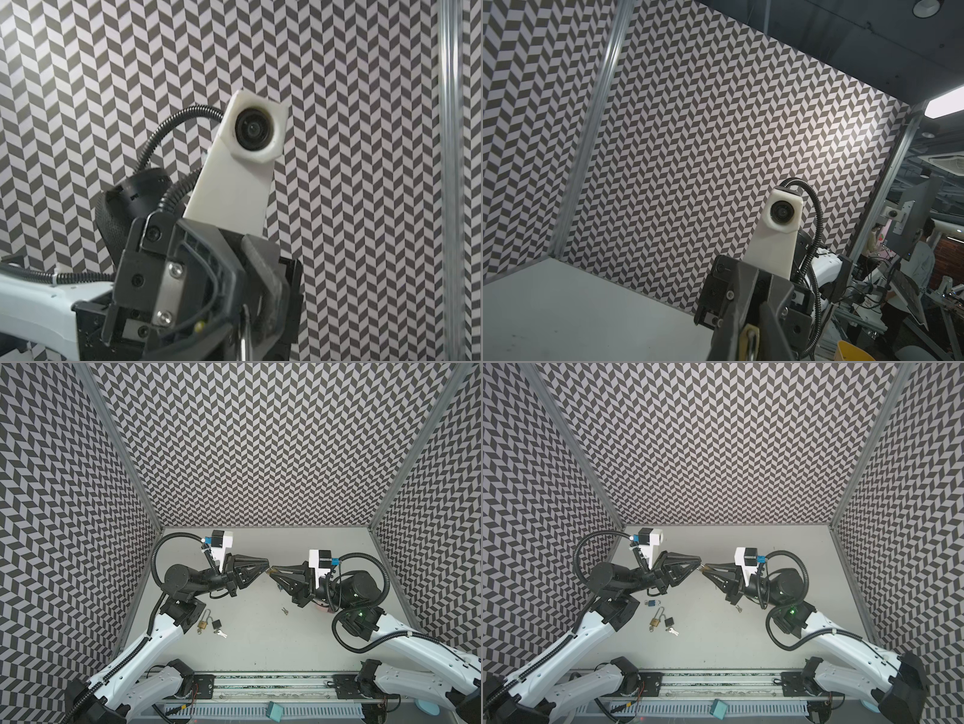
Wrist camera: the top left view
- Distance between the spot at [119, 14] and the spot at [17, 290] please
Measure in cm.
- 49.2 centimeters
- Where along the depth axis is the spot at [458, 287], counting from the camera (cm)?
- 76.4 centimeters
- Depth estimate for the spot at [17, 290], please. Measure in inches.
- 12.3 inches
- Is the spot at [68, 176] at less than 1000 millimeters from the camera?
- yep
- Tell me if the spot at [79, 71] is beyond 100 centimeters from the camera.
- nope
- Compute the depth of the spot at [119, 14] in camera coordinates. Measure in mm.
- 628 millimeters
